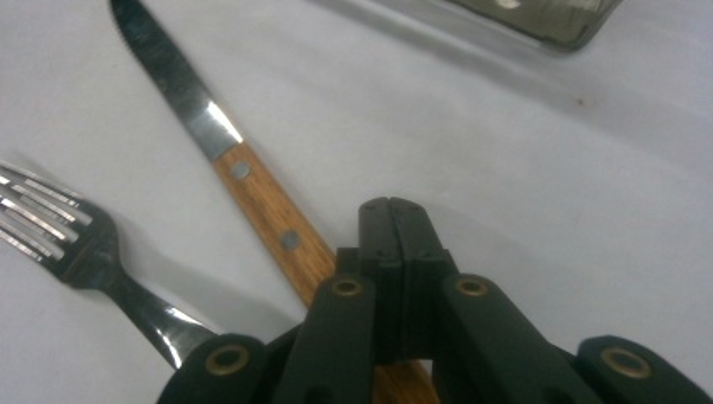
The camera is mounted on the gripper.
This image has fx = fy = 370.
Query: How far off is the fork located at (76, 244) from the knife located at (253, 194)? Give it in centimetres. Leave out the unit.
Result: 5.8
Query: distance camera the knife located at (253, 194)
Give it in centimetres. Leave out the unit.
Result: 11.9
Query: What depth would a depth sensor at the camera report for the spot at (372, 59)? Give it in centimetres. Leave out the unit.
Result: 13.5
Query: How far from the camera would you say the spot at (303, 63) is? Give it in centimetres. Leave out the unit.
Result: 13.6
